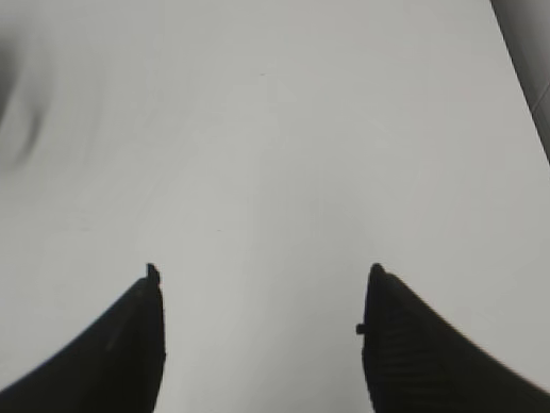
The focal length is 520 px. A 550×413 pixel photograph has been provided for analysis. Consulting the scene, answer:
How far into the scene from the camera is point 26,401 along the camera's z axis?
0.072 metres

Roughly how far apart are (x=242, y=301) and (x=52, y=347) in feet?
0.487

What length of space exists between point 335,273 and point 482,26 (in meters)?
0.397

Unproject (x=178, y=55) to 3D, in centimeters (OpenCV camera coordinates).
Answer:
(-11.0, -17.2, 59.4)

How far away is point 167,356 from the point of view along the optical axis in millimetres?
401

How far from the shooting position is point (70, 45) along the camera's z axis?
0.596 m

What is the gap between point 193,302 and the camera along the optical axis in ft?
1.398

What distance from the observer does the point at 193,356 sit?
1.317ft

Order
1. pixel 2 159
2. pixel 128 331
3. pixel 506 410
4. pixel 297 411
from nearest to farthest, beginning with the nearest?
1. pixel 506 410
2. pixel 128 331
3. pixel 297 411
4. pixel 2 159

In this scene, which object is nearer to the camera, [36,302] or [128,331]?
[128,331]

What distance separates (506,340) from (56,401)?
0.414m

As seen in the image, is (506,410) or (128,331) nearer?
(506,410)

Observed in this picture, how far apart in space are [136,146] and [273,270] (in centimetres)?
19.2

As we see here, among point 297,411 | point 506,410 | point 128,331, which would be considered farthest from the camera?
point 297,411

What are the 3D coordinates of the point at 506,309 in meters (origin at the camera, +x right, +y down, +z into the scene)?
(0.190, 0.084, 0.433)

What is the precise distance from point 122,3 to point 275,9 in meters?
0.187

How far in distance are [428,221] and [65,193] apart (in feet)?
1.096

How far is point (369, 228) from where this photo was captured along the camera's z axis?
1.550 ft

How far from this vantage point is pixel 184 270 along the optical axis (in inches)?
17.40

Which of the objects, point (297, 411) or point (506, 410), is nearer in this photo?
point (506, 410)

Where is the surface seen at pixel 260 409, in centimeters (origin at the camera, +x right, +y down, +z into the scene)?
(-1.1, 14.7, 38.2)

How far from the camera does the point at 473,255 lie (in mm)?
460

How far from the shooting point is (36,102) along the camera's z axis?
544 mm
